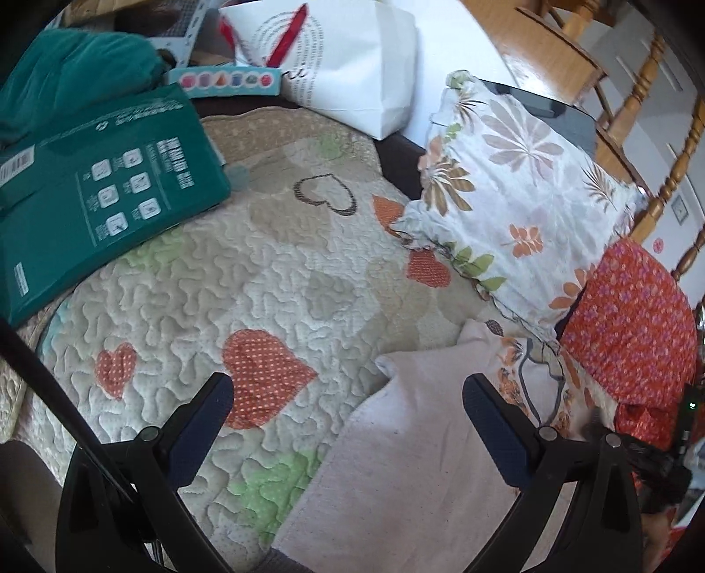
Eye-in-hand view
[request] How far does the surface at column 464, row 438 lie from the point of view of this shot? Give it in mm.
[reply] 260 millimetres
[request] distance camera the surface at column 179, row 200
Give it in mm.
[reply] 238 millimetres
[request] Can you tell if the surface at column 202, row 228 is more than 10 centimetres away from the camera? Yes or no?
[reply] yes
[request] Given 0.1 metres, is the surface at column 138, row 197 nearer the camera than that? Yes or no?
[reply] no
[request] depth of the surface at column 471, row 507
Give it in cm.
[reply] 20.2 centimetres
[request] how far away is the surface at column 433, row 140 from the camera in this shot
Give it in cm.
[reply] 46.8 centimetres
